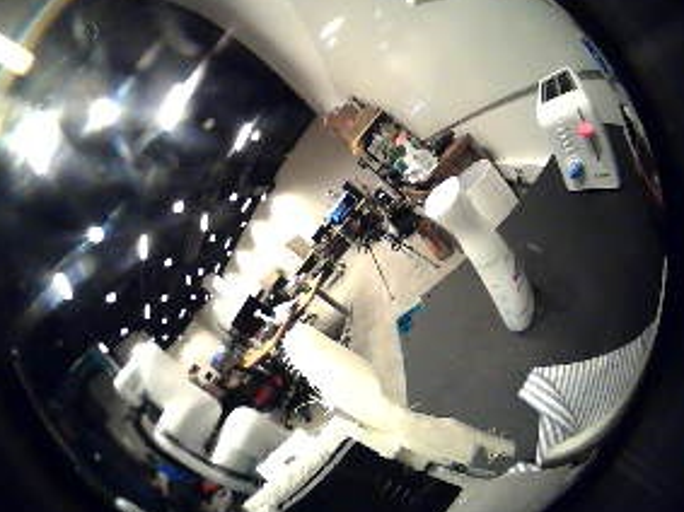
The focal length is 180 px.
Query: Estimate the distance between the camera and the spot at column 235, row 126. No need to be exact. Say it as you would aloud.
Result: three hundred three centimetres
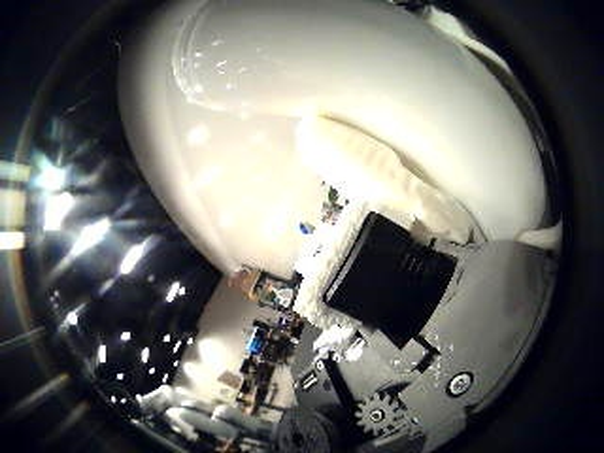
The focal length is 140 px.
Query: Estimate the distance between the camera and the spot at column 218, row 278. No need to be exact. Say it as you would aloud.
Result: five hundred eighty-four centimetres
